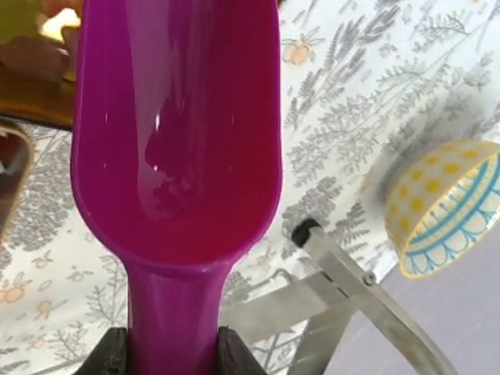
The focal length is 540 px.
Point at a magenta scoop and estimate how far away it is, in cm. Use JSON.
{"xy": [176, 161], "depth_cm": 12.3}
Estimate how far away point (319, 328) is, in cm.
41.9
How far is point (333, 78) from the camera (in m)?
0.311
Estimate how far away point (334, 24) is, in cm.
28.2
